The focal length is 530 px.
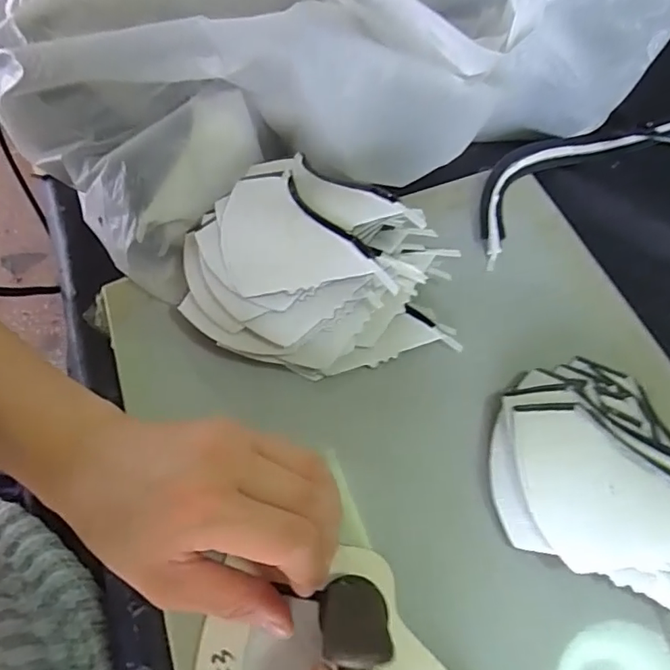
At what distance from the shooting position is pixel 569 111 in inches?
13.74

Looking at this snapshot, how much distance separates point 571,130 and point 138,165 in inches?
11.13

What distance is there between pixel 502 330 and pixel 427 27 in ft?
0.546

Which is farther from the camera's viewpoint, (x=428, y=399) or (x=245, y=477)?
(x=428, y=399)

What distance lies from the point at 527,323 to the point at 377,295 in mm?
97

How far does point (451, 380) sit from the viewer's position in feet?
0.960

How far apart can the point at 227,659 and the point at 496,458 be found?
151mm

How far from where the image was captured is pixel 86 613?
0.314 metres

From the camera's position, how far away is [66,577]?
32.3 cm

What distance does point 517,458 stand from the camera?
25.8cm

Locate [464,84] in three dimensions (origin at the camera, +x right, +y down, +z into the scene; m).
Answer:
(0.069, -0.133, 0.281)

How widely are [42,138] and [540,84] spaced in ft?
1.009

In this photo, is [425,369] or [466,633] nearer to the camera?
[466,633]

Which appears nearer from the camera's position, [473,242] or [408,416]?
[408,416]

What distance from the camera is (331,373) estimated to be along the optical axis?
0.957 feet

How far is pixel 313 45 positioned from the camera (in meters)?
0.256

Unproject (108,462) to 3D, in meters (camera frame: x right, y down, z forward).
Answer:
(-0.095, 0.053, 0.222)

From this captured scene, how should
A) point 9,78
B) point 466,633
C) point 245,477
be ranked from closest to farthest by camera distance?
point 245,477 → point 466,633 → point 9,78

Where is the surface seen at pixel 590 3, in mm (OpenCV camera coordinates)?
(146, -190, 304)

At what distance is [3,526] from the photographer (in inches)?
13.18

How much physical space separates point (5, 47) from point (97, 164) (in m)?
0.077

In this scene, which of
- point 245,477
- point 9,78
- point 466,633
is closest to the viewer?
point 245,477

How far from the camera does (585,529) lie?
24.1 centimetres
